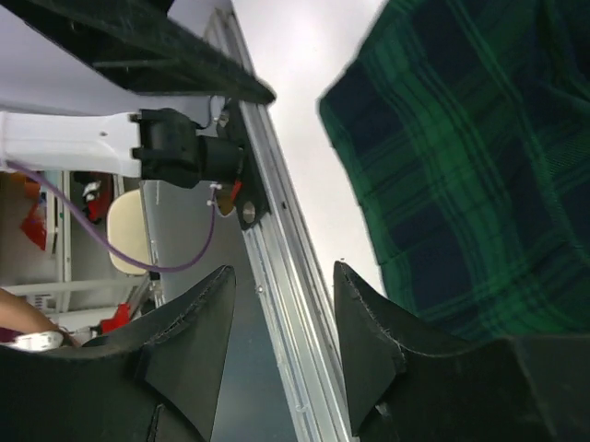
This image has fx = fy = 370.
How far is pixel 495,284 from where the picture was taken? approx. 23cm
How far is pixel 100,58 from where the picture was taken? approx. 16cm
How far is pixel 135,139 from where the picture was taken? approx. 42cm
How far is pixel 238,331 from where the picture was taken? approx. 55cm
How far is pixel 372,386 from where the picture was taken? approx. 8cm
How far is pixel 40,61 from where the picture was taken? approx. 61cm
